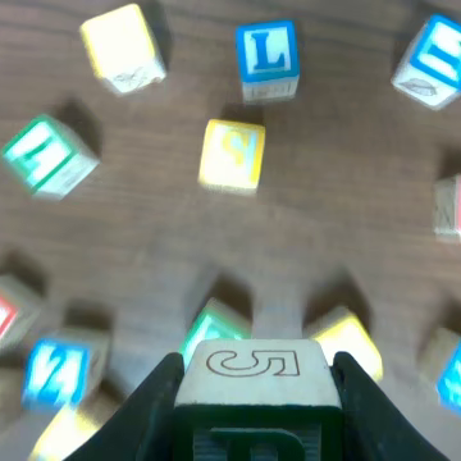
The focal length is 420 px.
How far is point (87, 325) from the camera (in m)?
0.246
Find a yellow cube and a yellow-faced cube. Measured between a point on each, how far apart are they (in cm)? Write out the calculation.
Yellow cube: at (338, 332), depth: about 21.1 cm
Yellow-faced cube: at (236, 140), depth: about 21.3 cm
Difference in the image plane: about 11.1 cm
Depth difference = 21.3 - 21.1 = 0.2 cm
Straight-line distance = sqrt(difference in the image plane^2 + depth difference^2) = sqrt(11.1^2 + 0.2^2) = 11.1 cm
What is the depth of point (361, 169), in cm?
24.1
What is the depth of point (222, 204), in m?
0.244
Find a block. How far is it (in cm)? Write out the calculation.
Position in the image: (259, 407)
Opposite edges: (176, 400), (339, 400)
Size in pixels = 339 - 176 = 163 px
Physical size: about 2.9 cm
Distance = focal length * physical size / size in pixels = 420 * 2.9 / 163 = 7.5 cm
